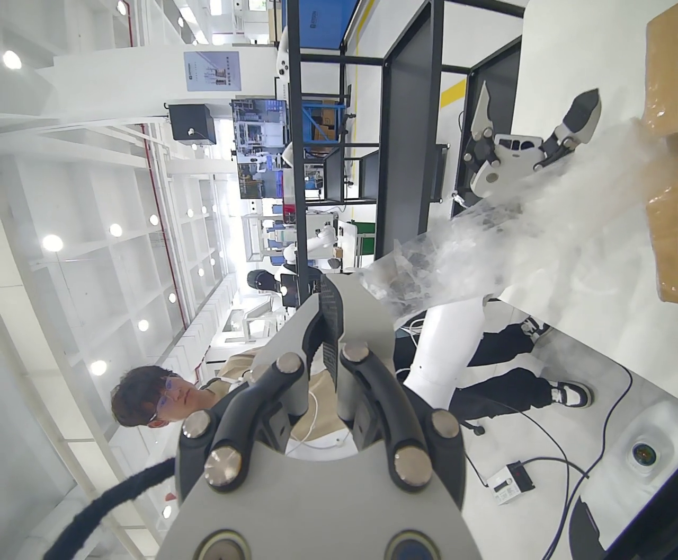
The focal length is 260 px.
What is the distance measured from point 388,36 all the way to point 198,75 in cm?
210.7

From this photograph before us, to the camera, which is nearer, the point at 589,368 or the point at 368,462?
the point at 368,462

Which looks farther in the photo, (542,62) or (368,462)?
(542,62)

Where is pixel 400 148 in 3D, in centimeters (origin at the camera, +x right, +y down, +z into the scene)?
(21.3, -43.4, 82.2)

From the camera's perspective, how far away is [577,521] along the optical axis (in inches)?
24.39

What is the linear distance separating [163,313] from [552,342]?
482.3 cm

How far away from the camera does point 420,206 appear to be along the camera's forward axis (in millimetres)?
698

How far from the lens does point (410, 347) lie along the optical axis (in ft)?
3.376

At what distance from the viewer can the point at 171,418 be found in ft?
2.372

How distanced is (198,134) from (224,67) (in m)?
0.834

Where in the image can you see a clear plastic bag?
[477,254]

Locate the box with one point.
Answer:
[662, 96]

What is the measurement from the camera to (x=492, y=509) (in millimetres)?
1149

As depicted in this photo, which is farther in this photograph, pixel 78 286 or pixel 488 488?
pixel 78 286

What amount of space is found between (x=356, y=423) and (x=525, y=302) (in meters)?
0.562

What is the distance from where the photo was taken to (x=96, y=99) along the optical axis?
2.475 meters

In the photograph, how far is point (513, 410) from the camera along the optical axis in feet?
3.021

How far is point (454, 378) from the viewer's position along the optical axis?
426 mm

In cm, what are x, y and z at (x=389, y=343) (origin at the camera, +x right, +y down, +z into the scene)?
(2.0, 2.4, 9.5)
